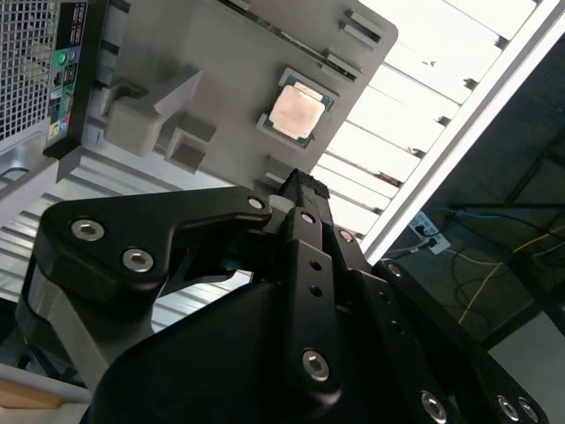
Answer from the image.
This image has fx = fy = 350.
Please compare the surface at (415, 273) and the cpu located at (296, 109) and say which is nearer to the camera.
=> The cpu located at (296, 109).
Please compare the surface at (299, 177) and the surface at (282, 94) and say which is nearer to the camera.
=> The surface at (299, 177).
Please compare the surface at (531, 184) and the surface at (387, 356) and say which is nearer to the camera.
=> The surface at (387, 356).
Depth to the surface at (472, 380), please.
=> About 0.088 m.
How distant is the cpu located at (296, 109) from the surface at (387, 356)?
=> About 0.281 m.
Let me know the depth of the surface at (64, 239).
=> About 0.068 m.
